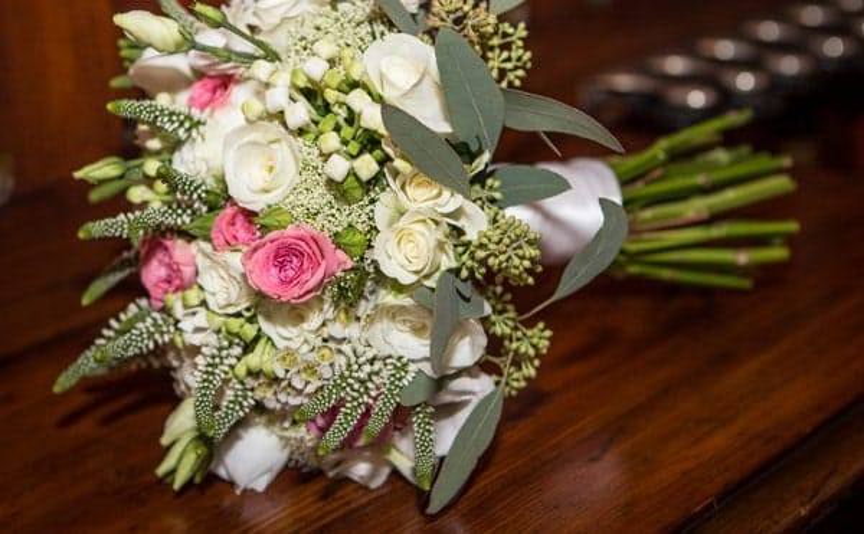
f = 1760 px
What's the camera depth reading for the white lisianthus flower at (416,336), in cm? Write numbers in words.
seventy-nine centimetres
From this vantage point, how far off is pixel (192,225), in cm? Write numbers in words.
eighty-one centimetres
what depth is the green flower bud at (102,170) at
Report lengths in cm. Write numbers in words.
eighty-two centimetres
